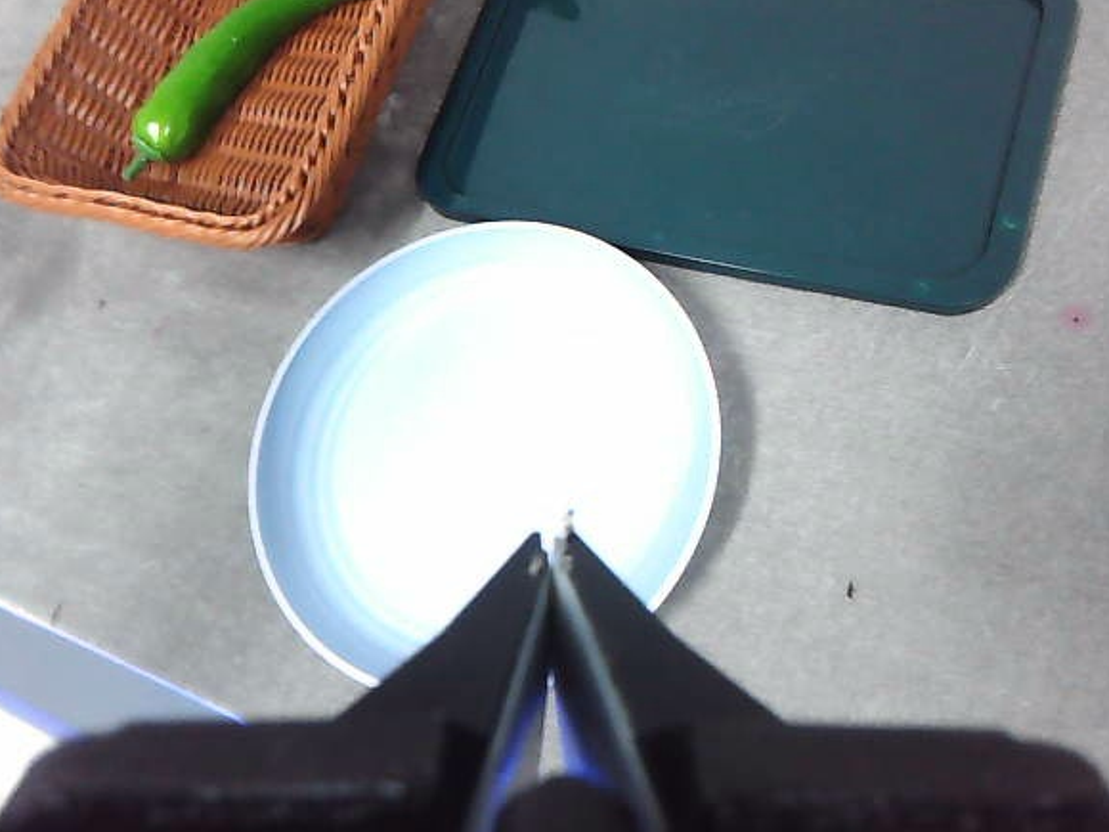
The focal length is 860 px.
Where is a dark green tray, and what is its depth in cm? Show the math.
Position in the image: (748, 111)
Endpoints: (466, 44), (1049, 152)
Size in pixels = sqrt((1049 - 466)^2 + (152 - 44)^2) = 593 px
Actual size ≈ 27.1 cm
Depth = focal length * actual size / size in pixels = 860 * 27.1 / 593 = 39.3 cm
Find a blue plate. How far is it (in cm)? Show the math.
Position in the image: (480, 429)
Endpoints: (248, 500), (712, 376)
Size in pixels = sqrt((712 - 248)^2 + (500 - 376)^2) = 480 px
Actual size ≈ 19.8 cm
Depth = focal length * actual size / size in pixels = 860 * 19.8 / 480 = 35.5 cm
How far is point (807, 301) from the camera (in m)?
0.353
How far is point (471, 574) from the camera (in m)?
0.353
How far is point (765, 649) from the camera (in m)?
0.315
